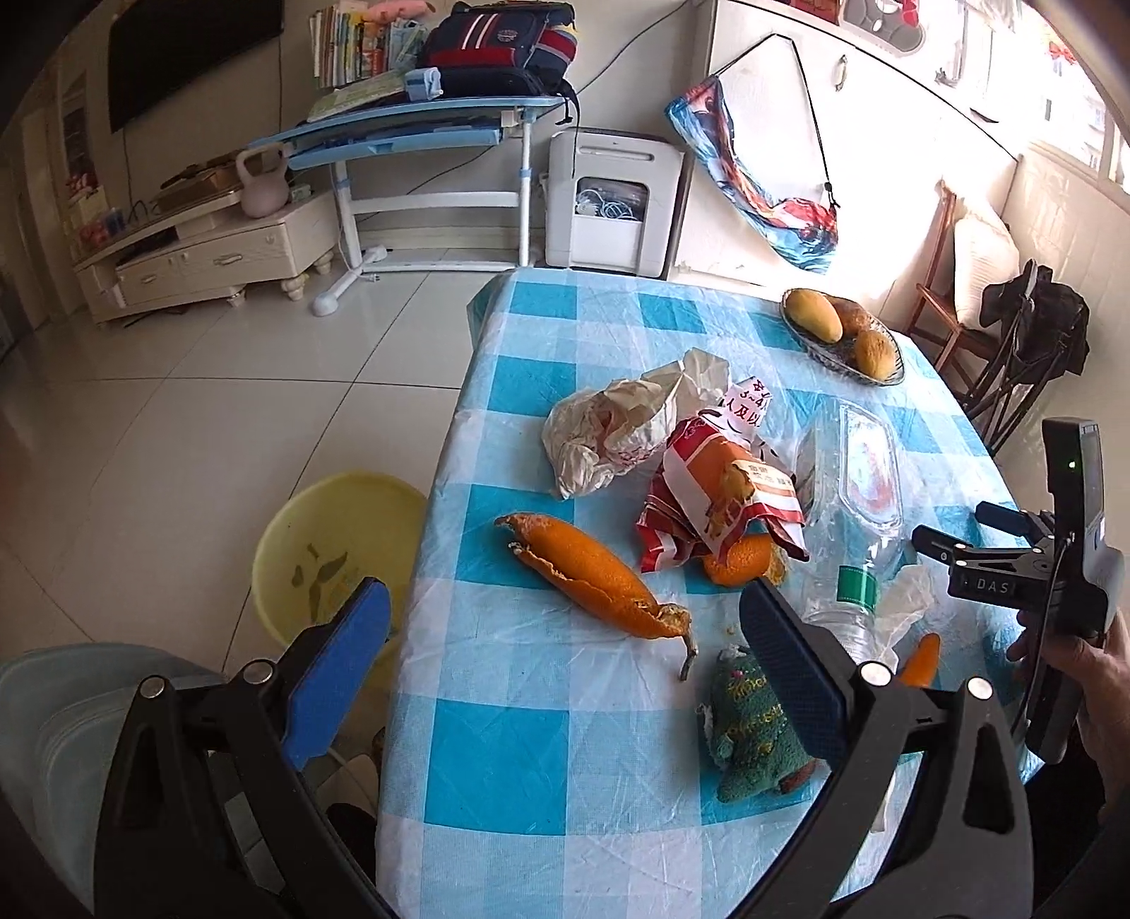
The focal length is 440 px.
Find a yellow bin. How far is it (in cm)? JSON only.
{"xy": [340, 545], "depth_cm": 50.3}
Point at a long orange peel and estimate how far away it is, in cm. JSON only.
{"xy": [587, 577], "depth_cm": 17.9}
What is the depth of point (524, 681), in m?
0.167
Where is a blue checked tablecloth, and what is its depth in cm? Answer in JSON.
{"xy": [537, 764], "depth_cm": 14.4}
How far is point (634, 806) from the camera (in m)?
0.132
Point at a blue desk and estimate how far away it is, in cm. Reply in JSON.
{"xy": [417, 135], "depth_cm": 73.7}
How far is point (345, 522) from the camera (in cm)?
48.5
